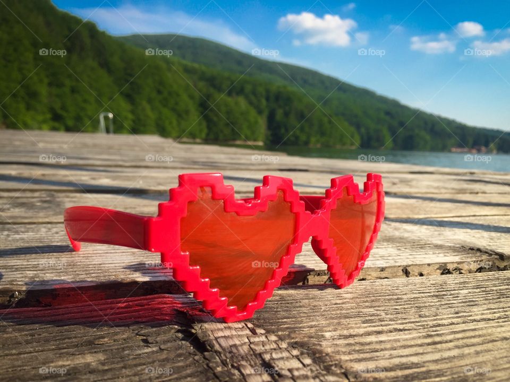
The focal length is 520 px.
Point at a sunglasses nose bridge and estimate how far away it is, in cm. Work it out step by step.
Position in the image: (313, 225)
Edges: (299, 237), (329, 213)
Apparent span = sqrt((329 - 299)^2 + (237 - 213)^2) = 38 px
True span: about 2.1 cm
Depth = focal length * true span / apparent span = 520 * 2.1 / 38 = 28.7 cm
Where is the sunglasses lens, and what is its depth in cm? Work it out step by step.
Position in the image: (236, 244)
Edges: (180, 234), (286, 253)
Apparent span = sqrt((286 - 180)^2 + (253 - 234)^2) = 108 px
True span: about 5.3 cm
Depth = focal length * true span / apparent span = 520 * 5.3 / 108 = 25.5 cm
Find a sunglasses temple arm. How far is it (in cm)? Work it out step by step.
Position in the image: (106, 227)
Edges: (64, 222), (147, 232)
Apparent span = sqrt((147 - 64)^2 + (232 - 222)^2) = 84 px
True span: about 3.9 cm
Depth = focal length * true span / apparent span = 520 * 3.9 / 84 = 24.1 cm
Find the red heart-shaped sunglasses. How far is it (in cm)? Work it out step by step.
Position in the image: (244, 234)
Edges: (71, 242), (380, 226)
Apparent span = sqrt((380 - 71)^2 + (242 - 226)^2) = 309 px
True span: about 15.4 cm
Depth = focal length * true span / apparent span = 520 * 15.4 / 309 = 25.9 cm
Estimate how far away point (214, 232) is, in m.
0.248
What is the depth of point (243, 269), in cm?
26.2
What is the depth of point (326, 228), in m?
0.287
